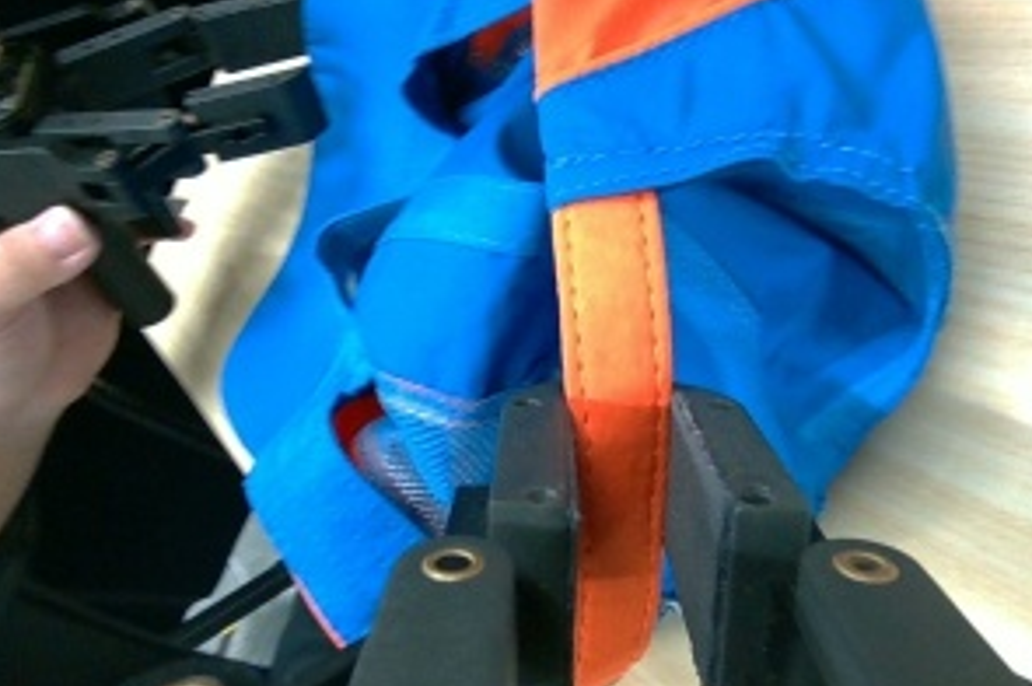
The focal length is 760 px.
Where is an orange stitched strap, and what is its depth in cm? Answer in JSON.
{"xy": [610, 250], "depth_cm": 10.4}
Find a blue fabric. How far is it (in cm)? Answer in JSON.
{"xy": [781, 131], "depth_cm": 11.4}
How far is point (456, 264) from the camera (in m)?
0.129
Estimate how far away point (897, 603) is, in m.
0.064
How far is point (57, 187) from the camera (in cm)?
23.8
